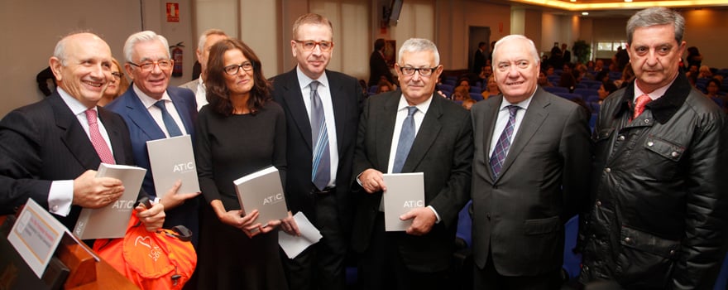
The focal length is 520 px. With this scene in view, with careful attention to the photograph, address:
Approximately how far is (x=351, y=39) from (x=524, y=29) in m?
10.2

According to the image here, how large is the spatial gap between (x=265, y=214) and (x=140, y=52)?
0.97 meters

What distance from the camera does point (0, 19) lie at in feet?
21.7

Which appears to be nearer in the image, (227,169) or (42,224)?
(42,224)

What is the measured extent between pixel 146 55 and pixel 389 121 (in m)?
1.19

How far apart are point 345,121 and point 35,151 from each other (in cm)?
136

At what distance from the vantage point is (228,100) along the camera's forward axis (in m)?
2.39

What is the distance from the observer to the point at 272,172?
224cm

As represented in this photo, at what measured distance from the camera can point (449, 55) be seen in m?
15.8

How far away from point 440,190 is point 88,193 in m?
1.44

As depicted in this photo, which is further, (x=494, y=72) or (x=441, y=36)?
(x=441, y=36)

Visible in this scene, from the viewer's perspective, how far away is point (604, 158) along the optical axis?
6.66 feet

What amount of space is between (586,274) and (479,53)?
45.4 ft

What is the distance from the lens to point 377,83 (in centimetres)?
988

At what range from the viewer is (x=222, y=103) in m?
2.38

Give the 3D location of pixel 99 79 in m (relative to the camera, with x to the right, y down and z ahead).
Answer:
(-1.00, -0.25, 1.97)

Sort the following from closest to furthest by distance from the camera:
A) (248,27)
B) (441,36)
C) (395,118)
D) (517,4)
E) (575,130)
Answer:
(575,130) → (395,118) → (248,27) → (441,36) → (517,4)

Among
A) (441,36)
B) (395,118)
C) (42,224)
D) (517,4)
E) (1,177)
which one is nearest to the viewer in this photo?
(42,224)

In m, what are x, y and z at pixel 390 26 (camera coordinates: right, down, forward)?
(0.68, -3.08, 13.54)

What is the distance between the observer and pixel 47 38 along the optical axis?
7.16 meters

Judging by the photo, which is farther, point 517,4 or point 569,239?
point 517,4

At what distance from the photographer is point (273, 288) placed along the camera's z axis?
2.53 metres

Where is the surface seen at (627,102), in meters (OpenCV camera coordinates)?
(1.02, -0.17, 2.01)
